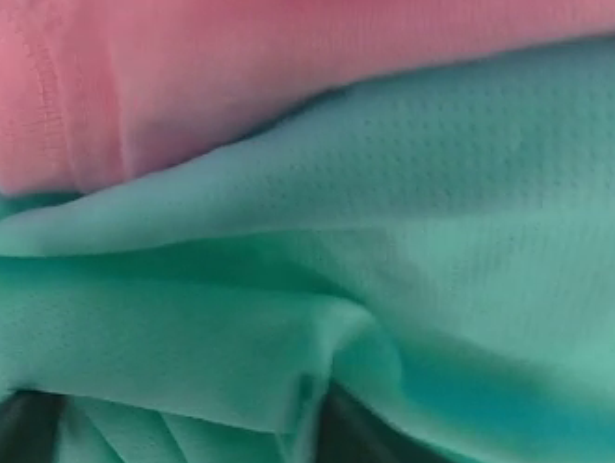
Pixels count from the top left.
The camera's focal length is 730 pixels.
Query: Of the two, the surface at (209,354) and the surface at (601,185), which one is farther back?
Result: The surface at (209,354).
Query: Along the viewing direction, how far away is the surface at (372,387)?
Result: 120 millimeters.
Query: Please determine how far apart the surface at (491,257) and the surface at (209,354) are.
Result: 45 millimeters.
